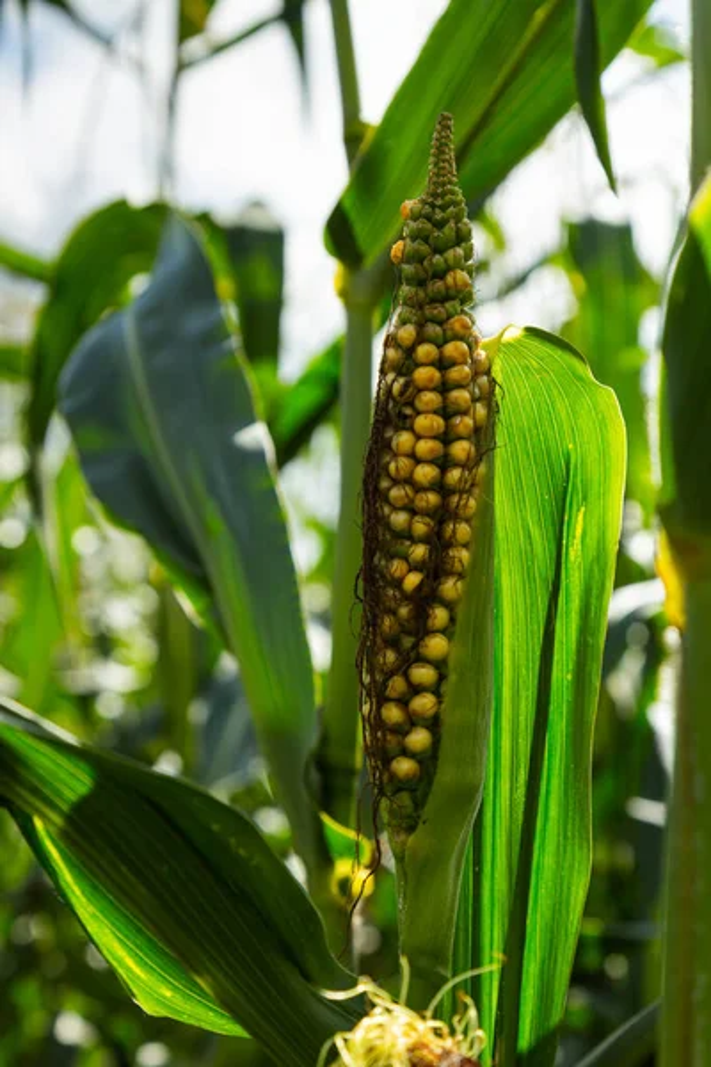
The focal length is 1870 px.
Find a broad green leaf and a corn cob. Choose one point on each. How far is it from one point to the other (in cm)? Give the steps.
Broad green leaf: at (541, 681), depth: about 47.9 cm
Corn cob: at (423, 493), depth: about 44.4 cm
Difference across the image: about 5.7 cm
Depth difference = 47.9 - 44.4 = 3.5 cm
Distance = sqrt(difference across the image^2 + depth difference^2) = sqrt(5.7^2 + 3.5^2) = 6.7 cm
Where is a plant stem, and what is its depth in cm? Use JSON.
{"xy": [345, 566], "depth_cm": 58.6}
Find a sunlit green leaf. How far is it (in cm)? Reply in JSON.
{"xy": [201, 489], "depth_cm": 64.4}
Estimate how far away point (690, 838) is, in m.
0.393
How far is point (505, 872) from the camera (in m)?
0.488
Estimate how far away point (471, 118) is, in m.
0.570
